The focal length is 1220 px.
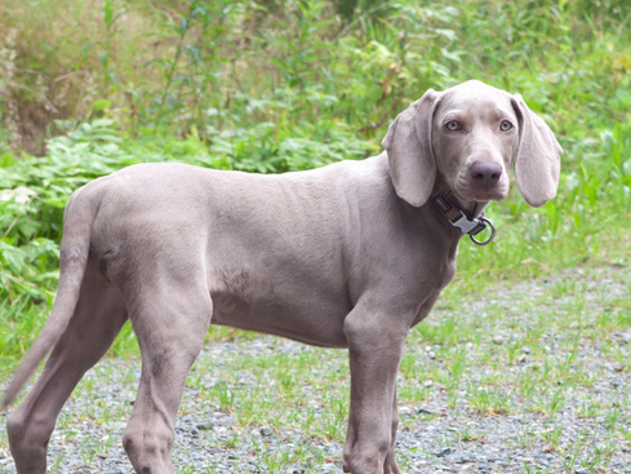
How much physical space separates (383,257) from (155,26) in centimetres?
692

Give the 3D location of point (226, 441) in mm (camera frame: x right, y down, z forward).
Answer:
(-373, 855, 5090)

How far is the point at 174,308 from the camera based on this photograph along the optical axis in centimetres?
384

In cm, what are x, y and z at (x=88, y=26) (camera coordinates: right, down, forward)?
(-186, -172, 1013)

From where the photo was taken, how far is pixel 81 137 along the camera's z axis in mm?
8109

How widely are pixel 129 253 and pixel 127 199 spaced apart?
180 mm

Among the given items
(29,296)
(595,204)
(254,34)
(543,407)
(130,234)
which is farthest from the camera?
(254,34)

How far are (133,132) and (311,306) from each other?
481 cm

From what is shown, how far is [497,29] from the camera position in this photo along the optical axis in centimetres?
1056

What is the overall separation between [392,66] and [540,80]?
1.42 meters

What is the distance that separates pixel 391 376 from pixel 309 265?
1.54 ft

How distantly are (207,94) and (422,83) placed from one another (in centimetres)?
161

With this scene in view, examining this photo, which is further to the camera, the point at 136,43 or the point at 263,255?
the point at 136,43

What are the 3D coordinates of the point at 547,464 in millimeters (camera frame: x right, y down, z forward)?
(910, 889, 4721)

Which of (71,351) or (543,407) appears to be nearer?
(71,351)

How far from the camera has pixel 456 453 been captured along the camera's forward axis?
4.92m

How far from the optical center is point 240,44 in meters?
10.6

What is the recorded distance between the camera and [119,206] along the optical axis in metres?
3.94

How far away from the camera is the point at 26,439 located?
4.00 metres

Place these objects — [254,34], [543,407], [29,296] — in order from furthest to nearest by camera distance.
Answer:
[254,34], [29,296], [543,407]

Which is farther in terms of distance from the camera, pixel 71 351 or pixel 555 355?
pixel 555 355

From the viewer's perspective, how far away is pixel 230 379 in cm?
599

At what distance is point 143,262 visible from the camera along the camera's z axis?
3.88m
